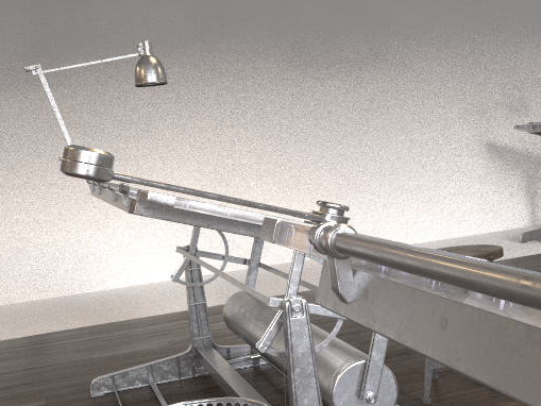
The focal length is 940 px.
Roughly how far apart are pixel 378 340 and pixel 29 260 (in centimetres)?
508

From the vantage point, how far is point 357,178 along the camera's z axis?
780cm

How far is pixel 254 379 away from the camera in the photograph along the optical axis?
3.99 meters

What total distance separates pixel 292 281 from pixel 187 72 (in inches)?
202

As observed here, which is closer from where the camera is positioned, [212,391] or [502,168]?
[212,391]

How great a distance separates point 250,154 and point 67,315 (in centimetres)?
204

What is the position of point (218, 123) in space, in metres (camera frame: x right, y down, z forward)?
(-0.40, -0.62, 7.51)

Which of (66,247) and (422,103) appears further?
(422,103)

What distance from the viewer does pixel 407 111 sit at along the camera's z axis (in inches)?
310

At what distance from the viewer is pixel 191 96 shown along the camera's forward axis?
7.45 metres

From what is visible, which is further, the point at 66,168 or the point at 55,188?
the point at 55,188

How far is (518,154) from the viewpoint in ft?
26.7

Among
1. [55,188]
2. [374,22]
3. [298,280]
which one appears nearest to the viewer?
[298,280]

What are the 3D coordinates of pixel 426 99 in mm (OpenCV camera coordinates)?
(1324, -879, 7920)

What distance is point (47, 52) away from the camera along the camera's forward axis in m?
7.18

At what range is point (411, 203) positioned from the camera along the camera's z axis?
26.0ft

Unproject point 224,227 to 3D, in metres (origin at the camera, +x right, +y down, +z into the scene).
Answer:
(-0.12, 0.07, 2.47)

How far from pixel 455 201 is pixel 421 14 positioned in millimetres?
1612

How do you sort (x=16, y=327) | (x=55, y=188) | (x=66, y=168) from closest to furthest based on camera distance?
(x=66, y=168) → (x=16, y=327) → (x=55, y=188)

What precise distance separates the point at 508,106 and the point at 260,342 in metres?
6.12

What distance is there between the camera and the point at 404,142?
789 cm

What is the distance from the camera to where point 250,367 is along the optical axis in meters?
4.22

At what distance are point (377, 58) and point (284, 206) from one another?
1.46 m
